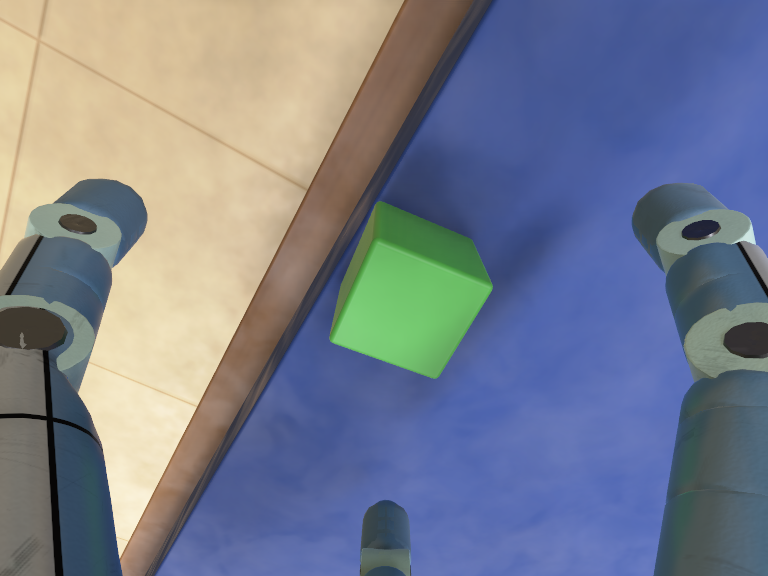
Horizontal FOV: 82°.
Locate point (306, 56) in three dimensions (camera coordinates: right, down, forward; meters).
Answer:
(-0.143, -0.428, 0.814)

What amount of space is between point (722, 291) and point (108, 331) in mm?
1275

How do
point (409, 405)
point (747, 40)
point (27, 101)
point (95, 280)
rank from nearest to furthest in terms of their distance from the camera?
point (95, 280) → point (747, 40) → point (409, 405) → point (27, 101)

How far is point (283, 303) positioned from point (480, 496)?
0.154m

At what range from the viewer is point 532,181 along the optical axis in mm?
158

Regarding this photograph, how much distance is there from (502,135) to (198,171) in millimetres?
895

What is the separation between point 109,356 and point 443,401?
119.5cm

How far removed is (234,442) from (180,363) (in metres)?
1.038

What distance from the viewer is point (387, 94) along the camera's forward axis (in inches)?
8.24

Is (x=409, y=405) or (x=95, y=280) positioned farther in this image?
(x=409, y=405)

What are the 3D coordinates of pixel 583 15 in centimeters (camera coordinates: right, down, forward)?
(6.1, -8.3, 13.4)

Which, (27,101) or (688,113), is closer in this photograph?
(688,113)

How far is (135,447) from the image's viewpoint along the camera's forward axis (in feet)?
4.231

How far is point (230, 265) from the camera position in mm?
1014

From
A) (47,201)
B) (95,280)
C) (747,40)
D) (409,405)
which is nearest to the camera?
(95,280)

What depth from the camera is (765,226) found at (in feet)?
0.539

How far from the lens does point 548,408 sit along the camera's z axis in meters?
0.207

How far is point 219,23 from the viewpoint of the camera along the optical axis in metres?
0.792

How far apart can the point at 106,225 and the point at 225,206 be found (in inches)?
35.93

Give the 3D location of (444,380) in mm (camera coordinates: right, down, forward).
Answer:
(27, 42, 200)

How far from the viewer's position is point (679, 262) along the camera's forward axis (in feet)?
0.287

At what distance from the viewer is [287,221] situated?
0.963 meters

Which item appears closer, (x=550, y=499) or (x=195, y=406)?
(x=550, y=499)
